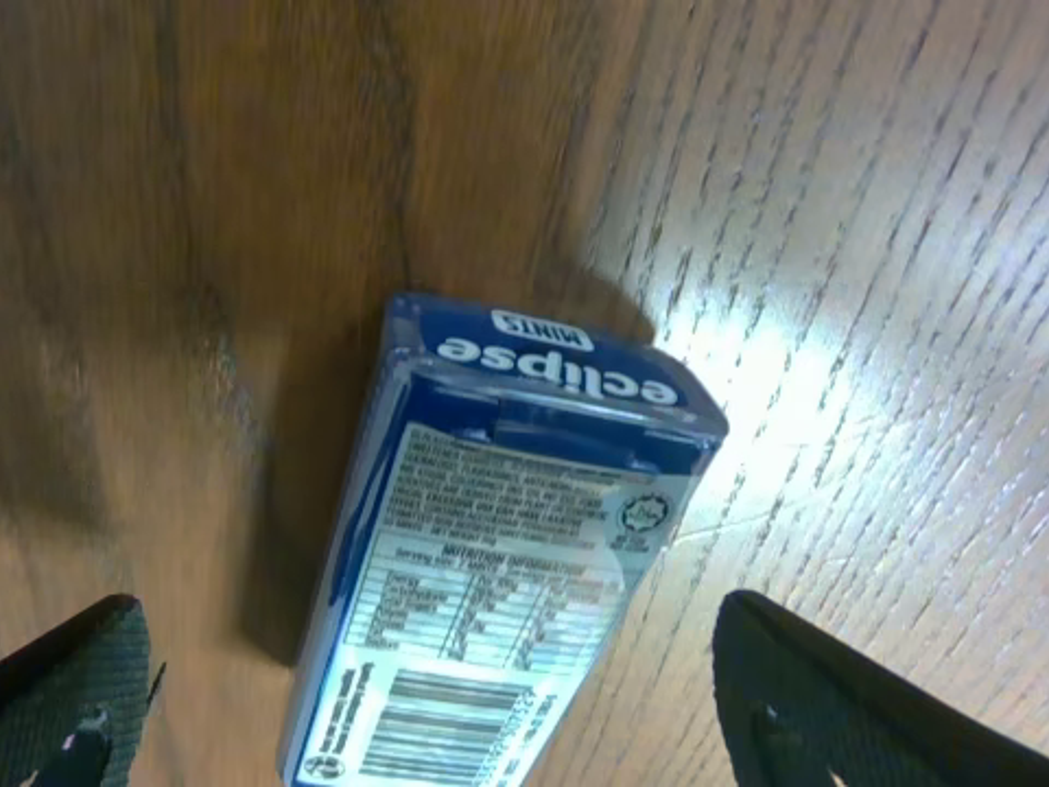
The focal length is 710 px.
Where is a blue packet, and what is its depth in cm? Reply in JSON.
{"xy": [543, 429], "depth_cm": 7.2}
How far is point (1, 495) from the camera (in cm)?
10.3
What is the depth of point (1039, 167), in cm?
8.5
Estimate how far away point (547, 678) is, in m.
0.091
